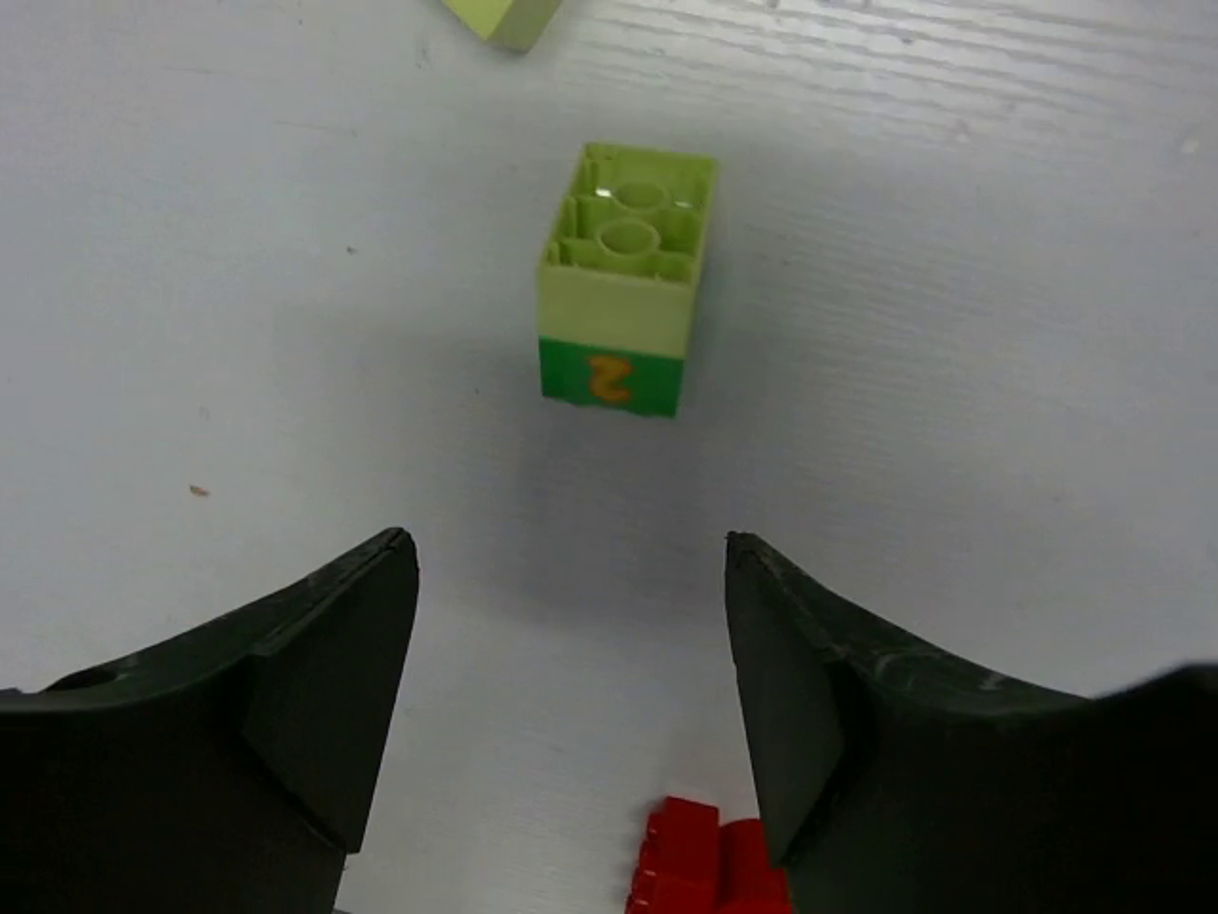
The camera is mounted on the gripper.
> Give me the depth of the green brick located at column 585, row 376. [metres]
~0.166 metres
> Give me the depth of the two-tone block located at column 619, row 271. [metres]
~0.148 metres
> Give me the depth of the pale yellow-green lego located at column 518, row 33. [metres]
~0.153 metres
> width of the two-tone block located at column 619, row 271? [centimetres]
~3.0 centimetres
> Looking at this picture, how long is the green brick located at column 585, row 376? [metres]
~0.031 metres
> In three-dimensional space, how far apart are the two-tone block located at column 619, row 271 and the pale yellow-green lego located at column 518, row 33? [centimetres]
~5.5 centimetres
